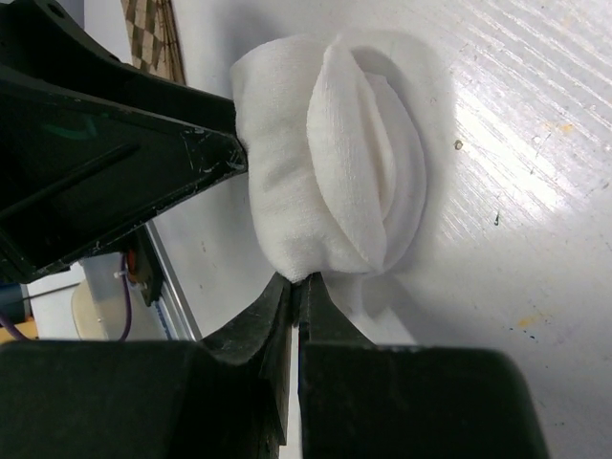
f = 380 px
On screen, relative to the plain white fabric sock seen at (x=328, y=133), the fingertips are lower.
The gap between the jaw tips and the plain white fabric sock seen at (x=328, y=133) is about 60 mm.
